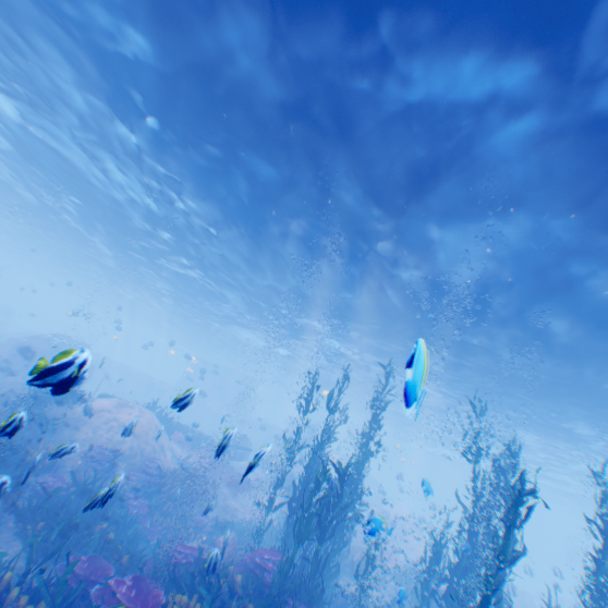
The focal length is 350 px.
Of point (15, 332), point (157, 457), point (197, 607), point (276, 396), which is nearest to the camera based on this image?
point (197, 607)

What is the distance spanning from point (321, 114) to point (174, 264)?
700 inches

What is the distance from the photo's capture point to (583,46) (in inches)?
248

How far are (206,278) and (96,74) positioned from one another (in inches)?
553

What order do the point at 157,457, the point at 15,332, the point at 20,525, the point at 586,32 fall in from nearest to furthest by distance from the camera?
the point at 586,32
the point at 20,525
the point at 157,457
the point at 15,332

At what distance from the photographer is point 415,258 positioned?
43.7ft

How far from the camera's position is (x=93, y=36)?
406 inches

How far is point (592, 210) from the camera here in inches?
348

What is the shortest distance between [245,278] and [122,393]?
27550mm

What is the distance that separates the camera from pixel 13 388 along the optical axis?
20.1 metres

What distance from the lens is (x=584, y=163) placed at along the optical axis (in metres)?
7.97

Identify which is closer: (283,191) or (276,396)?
(283,191)

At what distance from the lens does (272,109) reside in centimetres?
1003

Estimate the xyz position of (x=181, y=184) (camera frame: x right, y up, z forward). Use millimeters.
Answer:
(-5270, 5090, 15241)

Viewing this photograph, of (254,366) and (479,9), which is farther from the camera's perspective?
(254,366)

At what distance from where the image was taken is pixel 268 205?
14.0m

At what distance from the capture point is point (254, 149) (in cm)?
1168

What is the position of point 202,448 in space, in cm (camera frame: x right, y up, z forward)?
(-673, -956, 2256)

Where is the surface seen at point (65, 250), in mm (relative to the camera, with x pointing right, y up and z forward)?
(-22223, 4964, 32805)

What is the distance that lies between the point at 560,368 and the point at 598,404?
4.26m

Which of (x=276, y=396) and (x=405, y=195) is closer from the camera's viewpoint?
(x=405, y=195)

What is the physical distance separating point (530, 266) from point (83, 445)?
59.1ft

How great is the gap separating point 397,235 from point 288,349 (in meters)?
21.9
